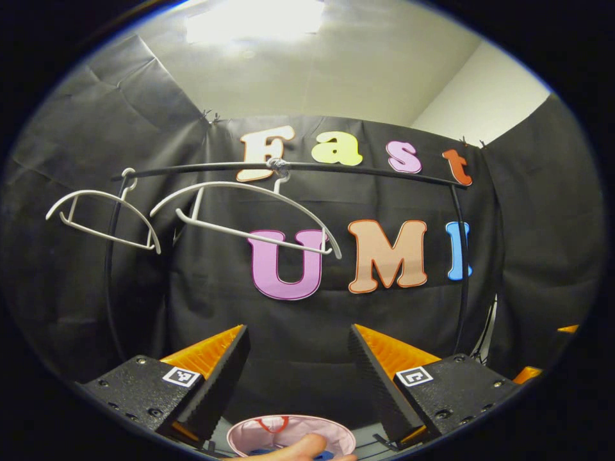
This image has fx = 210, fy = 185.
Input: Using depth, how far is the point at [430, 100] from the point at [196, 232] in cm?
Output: Approx. 233.3 centimeters
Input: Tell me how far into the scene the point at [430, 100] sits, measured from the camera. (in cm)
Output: Approx. 135.5 centimeters
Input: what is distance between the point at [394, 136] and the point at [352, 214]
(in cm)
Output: Approx. 55.1 centimeters
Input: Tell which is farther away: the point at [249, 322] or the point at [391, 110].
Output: The point at [391, 110]
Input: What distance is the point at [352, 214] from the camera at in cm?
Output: Approx. 74.7 centimeters
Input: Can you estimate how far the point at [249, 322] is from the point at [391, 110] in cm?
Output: Approx. 226.2 centimeters
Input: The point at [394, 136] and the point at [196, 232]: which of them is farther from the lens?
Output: The point at [394, 136]
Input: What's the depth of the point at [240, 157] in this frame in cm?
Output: Approx. 82.9 centimeters
